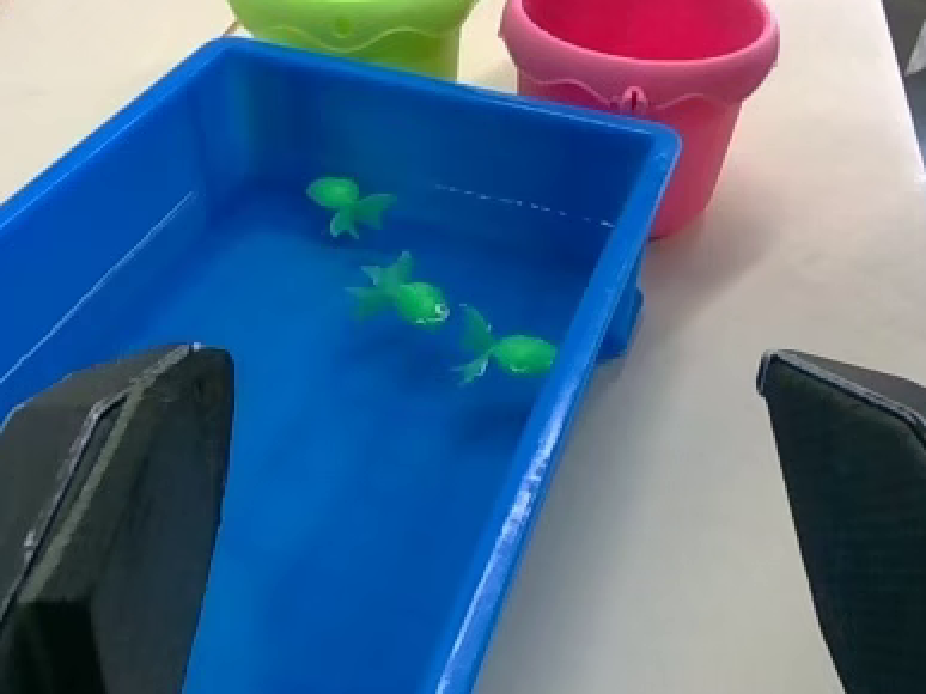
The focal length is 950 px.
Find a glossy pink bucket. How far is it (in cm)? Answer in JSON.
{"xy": [661, 39], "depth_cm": 39.8}
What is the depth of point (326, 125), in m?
0.35
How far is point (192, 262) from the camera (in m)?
0.35
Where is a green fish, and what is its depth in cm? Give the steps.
Position in the image: (338, 195)
Edge pixels: (307, 194), (378, 222)
Apparent size = √((378 - 307)² + (222 - 194)²) = 76 px
Actual size ≈ 3.0 cm
Depth = focal length · actual size / apparent size = 950 · 3.0 / 76 = 37.5 cm
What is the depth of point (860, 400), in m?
0.08
